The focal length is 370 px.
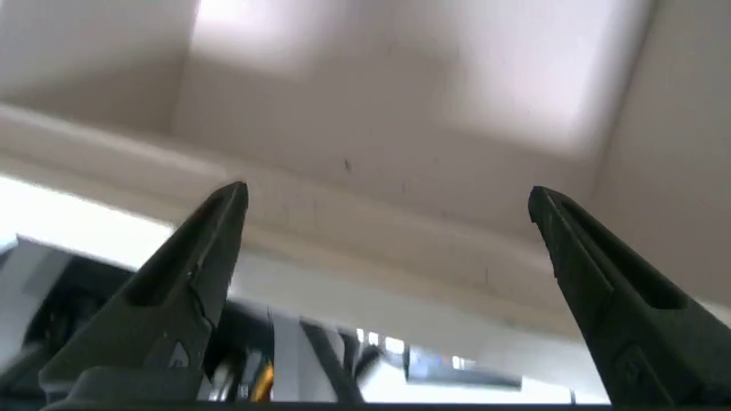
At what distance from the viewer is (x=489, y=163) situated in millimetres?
274

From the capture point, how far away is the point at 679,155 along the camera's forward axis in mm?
198

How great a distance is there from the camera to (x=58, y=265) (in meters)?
0.447

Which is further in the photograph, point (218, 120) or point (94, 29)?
point (218, 120)

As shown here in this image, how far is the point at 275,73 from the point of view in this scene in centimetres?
27.7

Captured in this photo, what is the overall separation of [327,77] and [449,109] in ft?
0.304

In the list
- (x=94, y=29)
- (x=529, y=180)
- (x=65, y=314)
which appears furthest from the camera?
(x=65, y=314)

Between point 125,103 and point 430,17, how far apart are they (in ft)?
0.691

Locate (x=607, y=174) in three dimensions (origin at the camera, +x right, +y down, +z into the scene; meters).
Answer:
(0.168, -0.021, 0.256)

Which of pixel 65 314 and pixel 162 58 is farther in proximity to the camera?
pixel 65 314

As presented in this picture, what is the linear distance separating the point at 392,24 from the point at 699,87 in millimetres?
185

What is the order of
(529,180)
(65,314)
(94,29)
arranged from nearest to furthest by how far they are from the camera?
1. (94,29)
2. (529,180)
3. (65,314)

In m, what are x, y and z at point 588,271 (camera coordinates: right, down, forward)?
(0.057, 0.017, 0.093)

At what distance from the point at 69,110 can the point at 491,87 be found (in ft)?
0.858

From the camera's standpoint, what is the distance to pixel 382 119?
0.275 metres

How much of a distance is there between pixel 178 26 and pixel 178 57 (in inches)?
0.82

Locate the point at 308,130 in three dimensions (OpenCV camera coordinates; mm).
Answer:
(-41, -55, 280)

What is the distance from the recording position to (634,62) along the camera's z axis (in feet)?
0.831

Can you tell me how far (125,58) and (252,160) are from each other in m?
0.100

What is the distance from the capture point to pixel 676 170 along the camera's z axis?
0.197 m

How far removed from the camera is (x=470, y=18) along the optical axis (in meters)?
0.263

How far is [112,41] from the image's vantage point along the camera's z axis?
0.214m

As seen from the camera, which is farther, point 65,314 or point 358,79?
point 65,314
